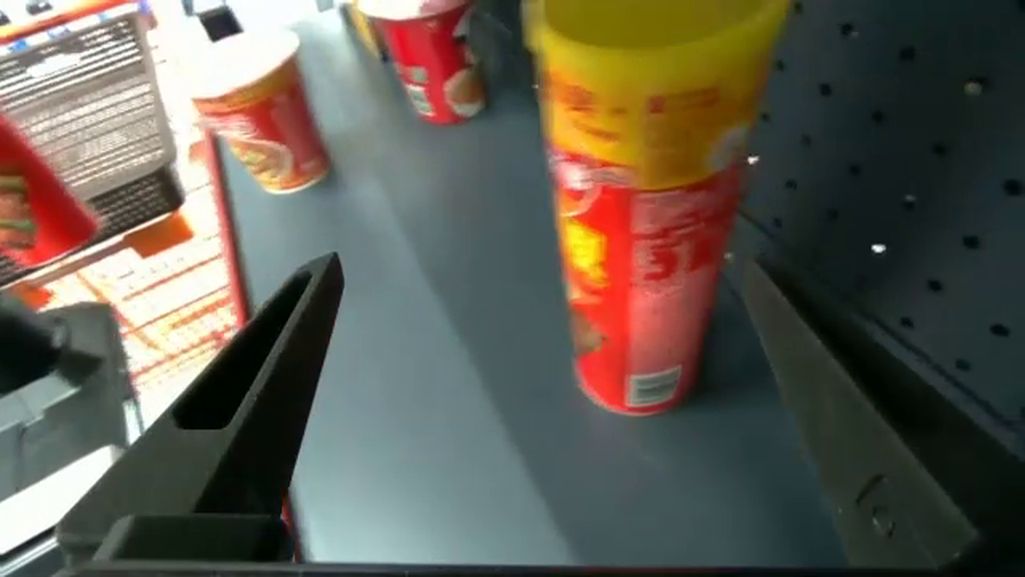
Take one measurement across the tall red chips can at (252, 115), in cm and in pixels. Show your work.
True size ≈ 7.1 cm
Endpoints: (212, 126), (307, 102)
Size in pixels = √((307 - 212)² + (126 - 102)²) = 98 px
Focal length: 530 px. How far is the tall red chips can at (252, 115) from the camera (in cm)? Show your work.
Depth = focal length × true size / size in pixels = 530 × 7.1 / 98 = 38.4 cm
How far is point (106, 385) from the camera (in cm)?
50.5
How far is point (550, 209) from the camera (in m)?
0.411
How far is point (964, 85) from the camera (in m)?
0.193
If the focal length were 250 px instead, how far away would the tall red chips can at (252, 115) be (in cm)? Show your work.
Depth = focal length × true size / size in pixels = 250 × 7.1 / 98 = 18.1 cm
